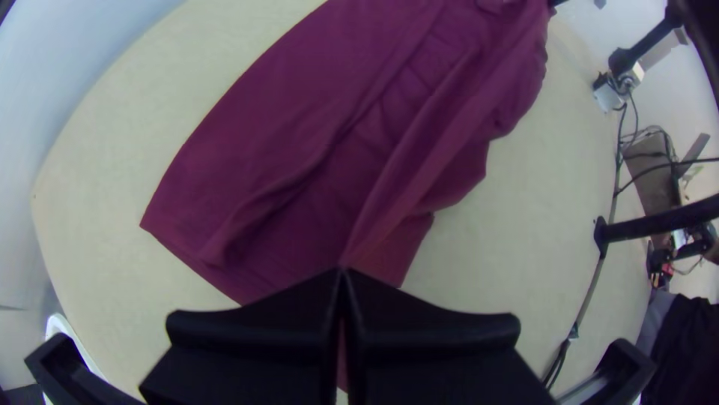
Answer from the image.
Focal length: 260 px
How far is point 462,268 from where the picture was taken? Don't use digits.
nine inches

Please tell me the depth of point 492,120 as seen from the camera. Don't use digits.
nine inches

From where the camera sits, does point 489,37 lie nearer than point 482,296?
no

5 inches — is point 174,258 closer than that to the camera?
no

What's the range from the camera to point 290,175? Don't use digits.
eight inches

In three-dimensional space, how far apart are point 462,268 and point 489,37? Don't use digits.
thirteen inches

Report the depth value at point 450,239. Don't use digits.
nine inches

